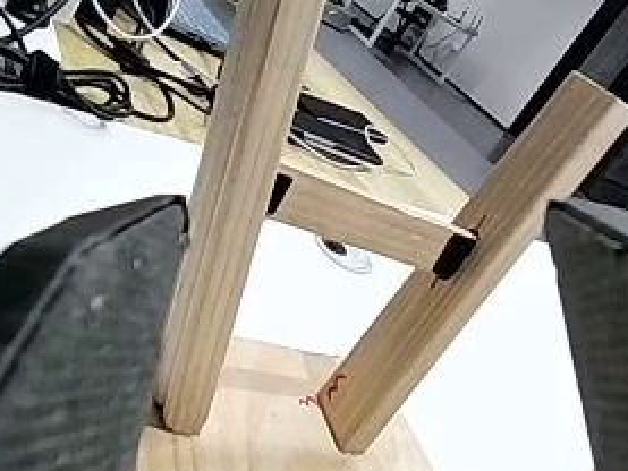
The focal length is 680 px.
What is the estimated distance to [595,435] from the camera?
0.080 metres

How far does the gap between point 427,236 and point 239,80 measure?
10.2 centimetres

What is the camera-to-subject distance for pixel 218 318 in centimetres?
26.3

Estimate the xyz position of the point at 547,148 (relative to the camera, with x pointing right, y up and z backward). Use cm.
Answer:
(9.1, 3.4, -26.0)

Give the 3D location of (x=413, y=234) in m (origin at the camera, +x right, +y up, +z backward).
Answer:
(0.040, 0.001, -0.273)

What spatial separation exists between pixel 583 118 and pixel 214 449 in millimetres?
199

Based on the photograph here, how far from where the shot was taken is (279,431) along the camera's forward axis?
0.323 meters

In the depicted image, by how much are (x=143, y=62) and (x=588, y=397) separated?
0.673 meters

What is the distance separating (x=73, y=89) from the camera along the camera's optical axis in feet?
1.699

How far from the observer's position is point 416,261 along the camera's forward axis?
283 millimetres

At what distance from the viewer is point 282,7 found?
20.7 centimetres

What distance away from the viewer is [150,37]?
0.773m

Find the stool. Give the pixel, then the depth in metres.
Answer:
[241,132], 0.226 metres

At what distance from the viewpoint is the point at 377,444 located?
357mm
